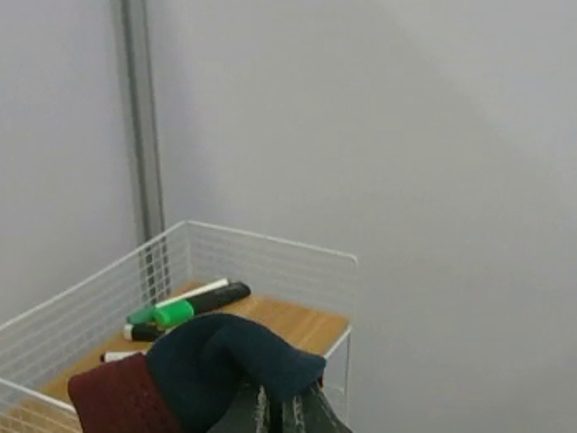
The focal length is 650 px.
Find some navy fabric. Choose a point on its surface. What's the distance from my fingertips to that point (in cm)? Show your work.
Where the fingertips would meet: pixel (284, 372), depth ≈ 14.9 cm
Navy fabric: pixel (204, 359), depth ≈ 13.8 cm
Ahead = object depth - fingertip depth = 13.8 - 14.9 = -1.1 cm
Right of the fingertips ≈ -1.7 cm
Down from the fingertips ≈ -0.4 cm
Total distance = √(ahead² + right² + down²) = √((-1.1)² + (-1.7)² + (-0.4)²) = 2.1 cm
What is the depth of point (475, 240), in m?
0.770
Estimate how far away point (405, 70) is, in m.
0.692
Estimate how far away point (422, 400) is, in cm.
89.0
